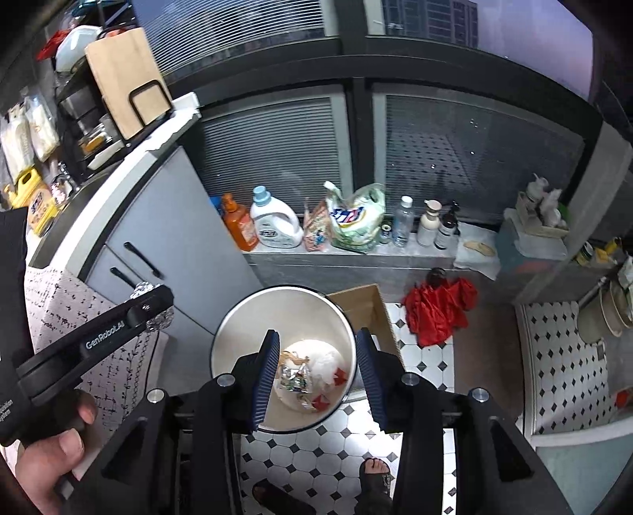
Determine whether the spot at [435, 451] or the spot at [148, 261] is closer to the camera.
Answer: The spot at [435, 451] is closest.
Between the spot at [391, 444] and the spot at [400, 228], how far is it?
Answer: It comes to 0.846 metres.
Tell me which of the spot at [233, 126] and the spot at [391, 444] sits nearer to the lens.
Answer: The spot at [233, 126], I think.
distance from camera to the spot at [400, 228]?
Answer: The spot at [400, 228] sits about 0.770 metres away.
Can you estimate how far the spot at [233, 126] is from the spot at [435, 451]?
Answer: Best guess: 0.799 metres.
